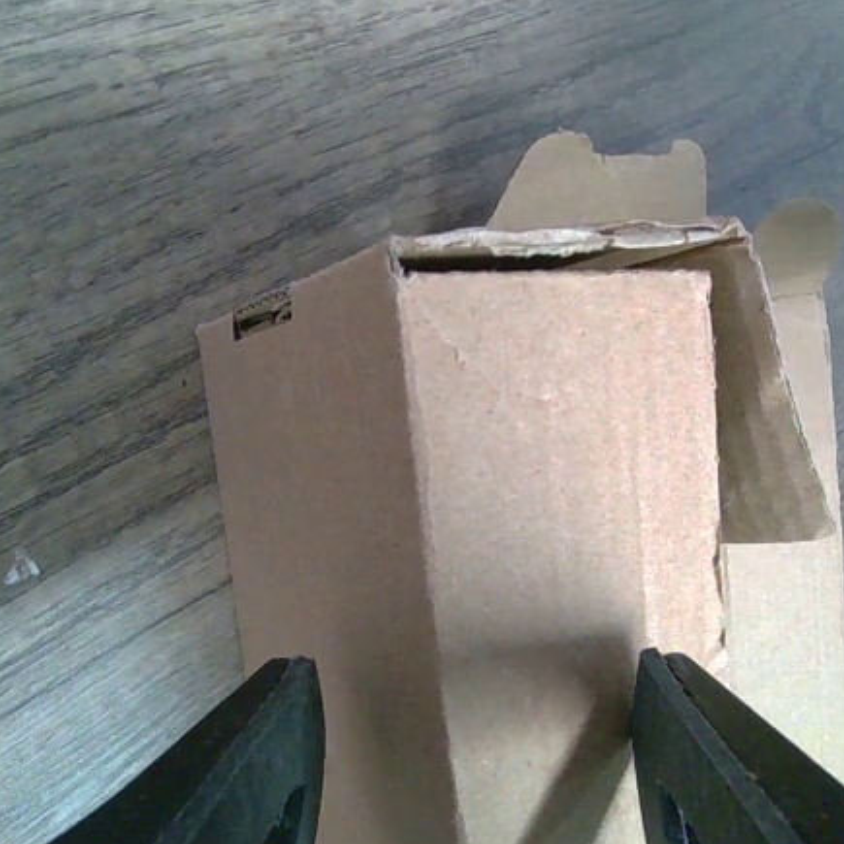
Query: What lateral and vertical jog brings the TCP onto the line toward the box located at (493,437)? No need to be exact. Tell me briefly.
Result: 0.00 meters right and 0.04 meters up should do it.
